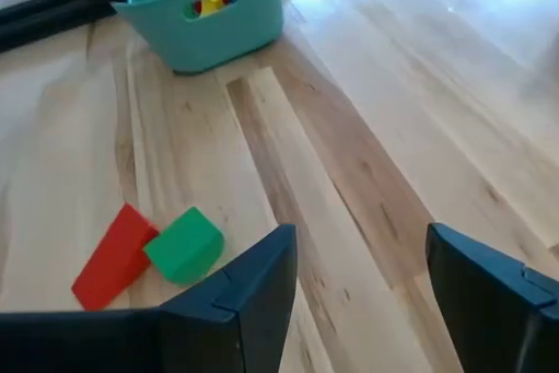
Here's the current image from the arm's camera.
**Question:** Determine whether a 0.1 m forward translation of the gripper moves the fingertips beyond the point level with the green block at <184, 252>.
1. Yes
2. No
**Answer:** 1. Yes

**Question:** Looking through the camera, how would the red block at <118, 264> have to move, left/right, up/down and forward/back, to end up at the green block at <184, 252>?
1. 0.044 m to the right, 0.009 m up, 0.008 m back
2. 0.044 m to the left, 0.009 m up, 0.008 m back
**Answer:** 1. 0.044 m to the right, 0.009 m up, 0.008 m back

